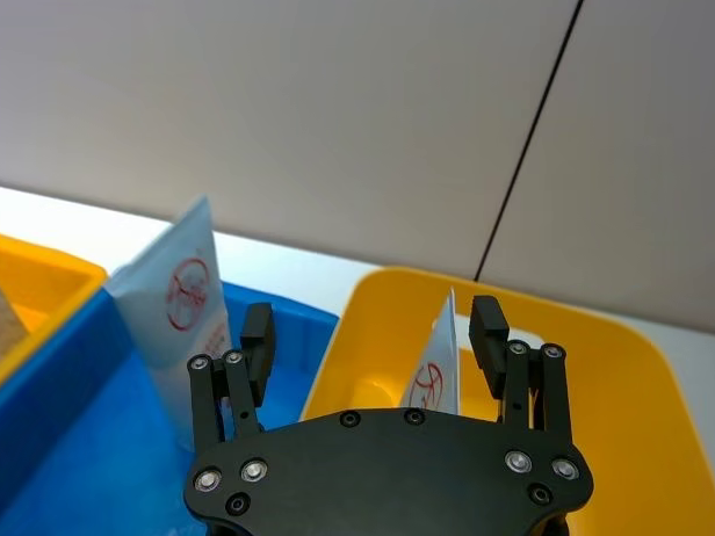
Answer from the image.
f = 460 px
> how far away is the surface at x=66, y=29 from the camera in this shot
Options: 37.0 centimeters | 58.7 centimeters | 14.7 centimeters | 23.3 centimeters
37.0 centimeters
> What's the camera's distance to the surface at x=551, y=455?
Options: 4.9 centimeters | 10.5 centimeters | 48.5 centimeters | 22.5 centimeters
10.5 centimeters
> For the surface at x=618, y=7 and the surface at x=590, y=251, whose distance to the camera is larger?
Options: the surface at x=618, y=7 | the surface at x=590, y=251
the surface at x=590, y=251
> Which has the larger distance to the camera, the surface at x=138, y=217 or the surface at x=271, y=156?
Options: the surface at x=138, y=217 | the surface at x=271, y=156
the surface at x=138, y=217
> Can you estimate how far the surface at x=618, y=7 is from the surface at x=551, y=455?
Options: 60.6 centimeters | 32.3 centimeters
32.3 centimeters
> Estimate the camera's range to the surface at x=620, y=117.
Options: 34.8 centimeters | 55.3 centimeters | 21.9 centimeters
34.8 centimeters
